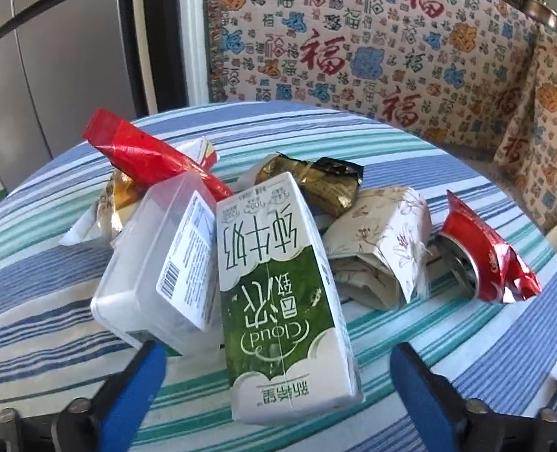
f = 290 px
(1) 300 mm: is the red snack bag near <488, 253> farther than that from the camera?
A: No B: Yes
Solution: A: No
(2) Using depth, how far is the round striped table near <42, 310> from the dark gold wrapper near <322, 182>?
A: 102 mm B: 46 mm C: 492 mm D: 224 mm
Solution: D: 224 mm
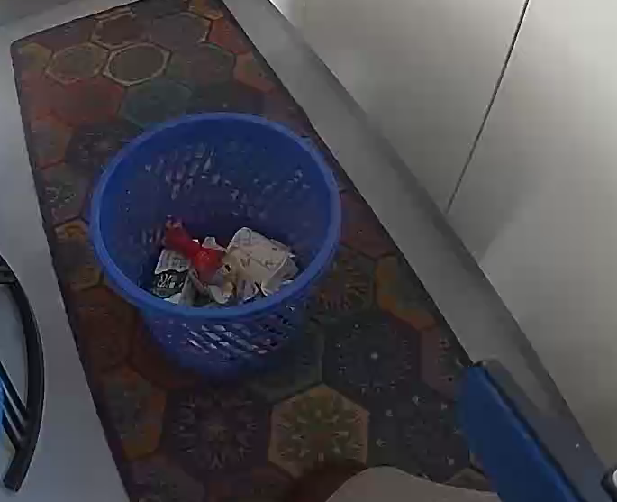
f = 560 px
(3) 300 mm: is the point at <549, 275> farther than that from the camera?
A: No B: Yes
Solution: B: Yes
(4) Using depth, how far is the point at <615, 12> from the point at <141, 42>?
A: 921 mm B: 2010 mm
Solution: A: 921 mm
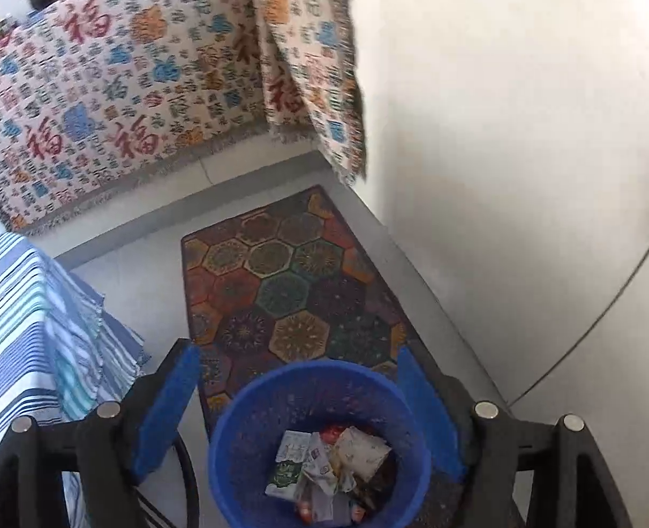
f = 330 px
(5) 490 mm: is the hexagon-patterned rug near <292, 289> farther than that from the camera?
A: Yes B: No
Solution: A: Yes
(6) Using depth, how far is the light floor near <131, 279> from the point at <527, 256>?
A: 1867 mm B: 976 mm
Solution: B: 976 mm
